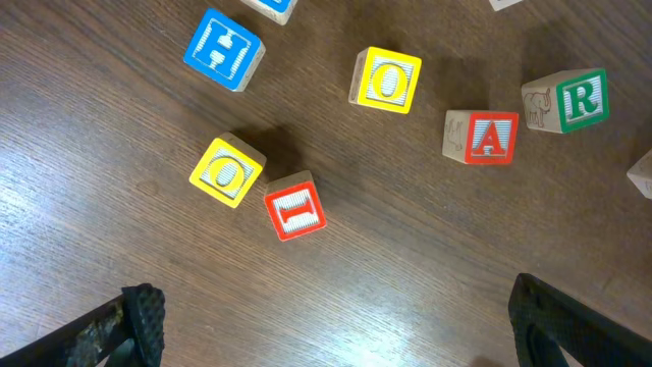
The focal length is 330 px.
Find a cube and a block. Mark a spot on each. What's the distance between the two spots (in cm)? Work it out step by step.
Cube: pixel (564, 97), depth ≈ 18.8 cm
Block: pixel (385, 71), depth ≈ 17.6 cm
Offset across the image ≈ 10.6 cm
Depth offset = 18.8 − 17.6 = 1.2 cm
Distance = √(offset across the image² + depth offset²) = √(10.6² + 1.2²) = 10.7 cm
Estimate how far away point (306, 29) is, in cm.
19.5
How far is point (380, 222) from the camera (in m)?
0.23
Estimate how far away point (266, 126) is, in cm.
20.7
